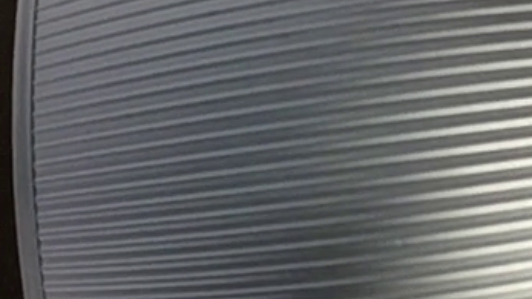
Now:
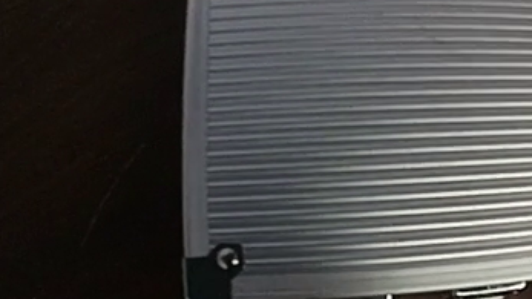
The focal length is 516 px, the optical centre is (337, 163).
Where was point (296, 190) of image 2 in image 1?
[123, 254]
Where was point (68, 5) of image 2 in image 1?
out of view
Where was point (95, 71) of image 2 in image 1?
[1, 100]
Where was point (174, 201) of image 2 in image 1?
hidden
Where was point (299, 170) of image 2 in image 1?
[124, 230]
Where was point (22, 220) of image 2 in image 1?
out of view
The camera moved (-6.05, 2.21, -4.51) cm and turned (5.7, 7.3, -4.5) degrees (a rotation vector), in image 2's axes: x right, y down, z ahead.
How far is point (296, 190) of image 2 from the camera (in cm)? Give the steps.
Match in image 1: (123, 254)
Lens distortion: too large to triangulate
Depth by eye ≈ 15.9 cm
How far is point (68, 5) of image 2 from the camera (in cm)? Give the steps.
Match in image 1: out of view, so can't triangulate
Depth by eye ≈ 23.7 cm
